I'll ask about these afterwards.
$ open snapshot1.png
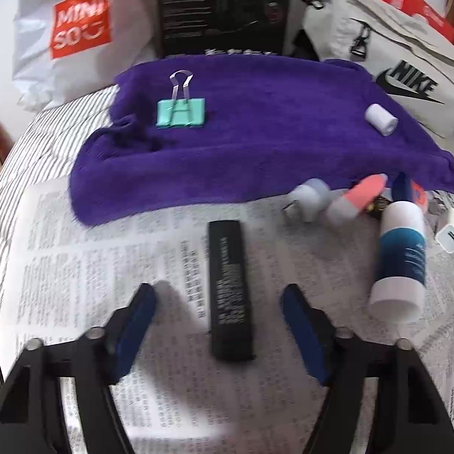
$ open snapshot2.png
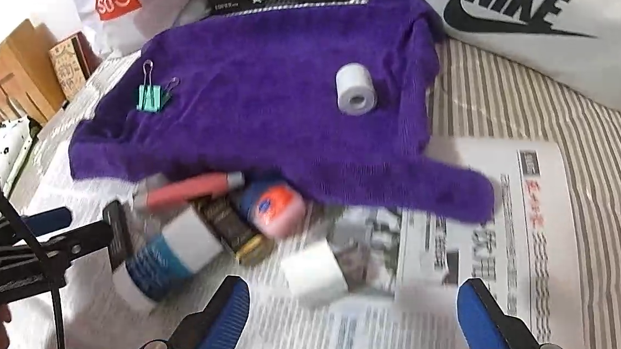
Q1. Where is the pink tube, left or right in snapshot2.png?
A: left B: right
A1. A

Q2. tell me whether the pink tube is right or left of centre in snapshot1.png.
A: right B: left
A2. A

